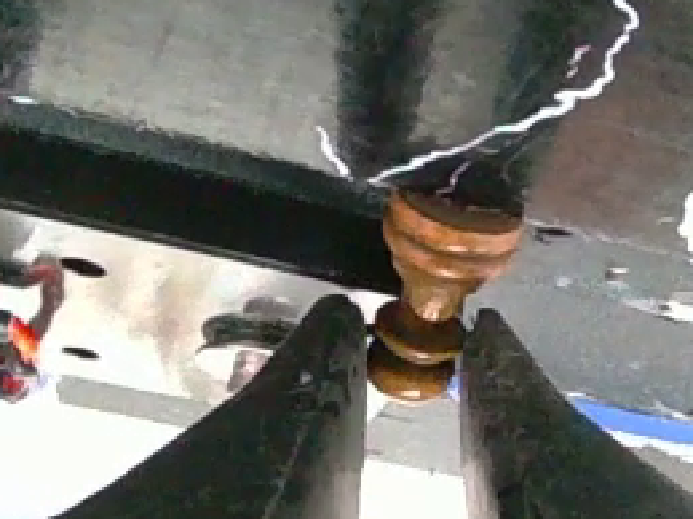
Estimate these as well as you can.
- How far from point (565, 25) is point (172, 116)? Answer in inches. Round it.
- 2in
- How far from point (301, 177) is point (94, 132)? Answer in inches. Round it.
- 1in
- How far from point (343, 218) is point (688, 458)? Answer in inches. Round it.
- 4in
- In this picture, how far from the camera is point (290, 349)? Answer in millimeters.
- 125mm
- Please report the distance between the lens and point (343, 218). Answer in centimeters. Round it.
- 15cm
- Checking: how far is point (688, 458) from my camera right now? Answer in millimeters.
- 211mm
